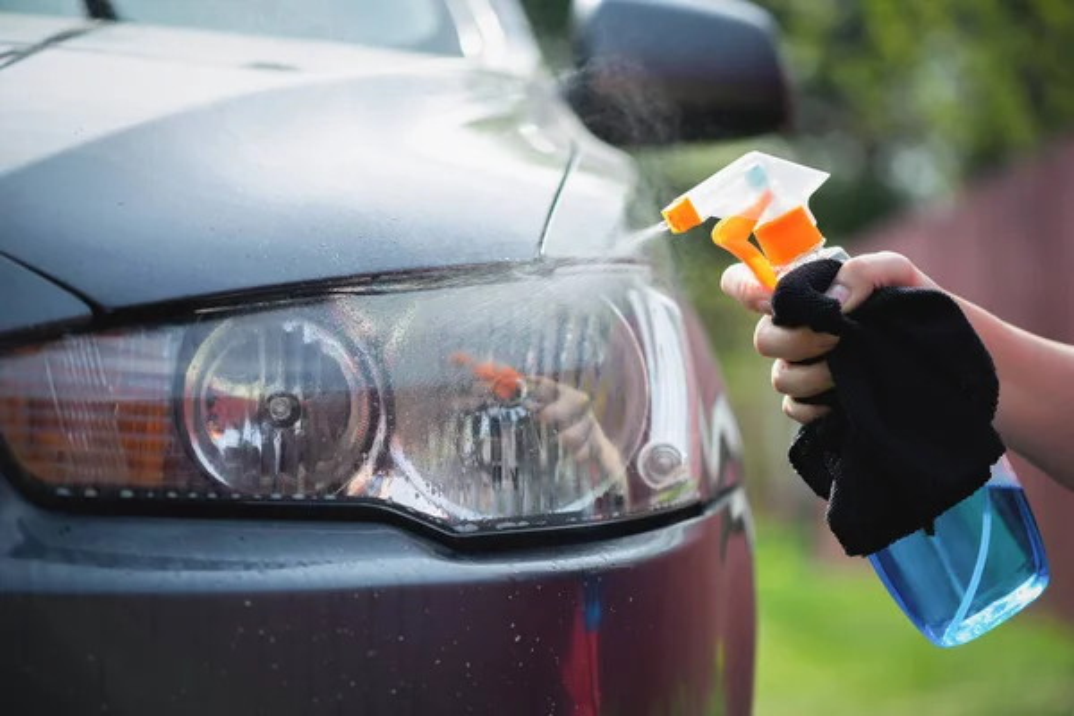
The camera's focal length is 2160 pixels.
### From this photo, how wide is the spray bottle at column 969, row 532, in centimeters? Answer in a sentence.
The spray bottle at column 969, row 532 is approximately 9.3 centimetres in width.

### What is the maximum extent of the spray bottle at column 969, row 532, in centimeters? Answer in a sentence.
Lengthwise, the spray bottle at column 969, row 532 comes in at around 29.0 centimetres.

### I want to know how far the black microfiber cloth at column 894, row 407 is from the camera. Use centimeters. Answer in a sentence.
The estimated depth of the black microfiber cloth at column 894, row 407 from the camera is 104.2 centimetres.

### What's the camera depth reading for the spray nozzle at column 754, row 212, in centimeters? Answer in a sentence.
From where the picture was taken, the spray nozzle at column 754, row 212 is about 107.8 centimetres away.

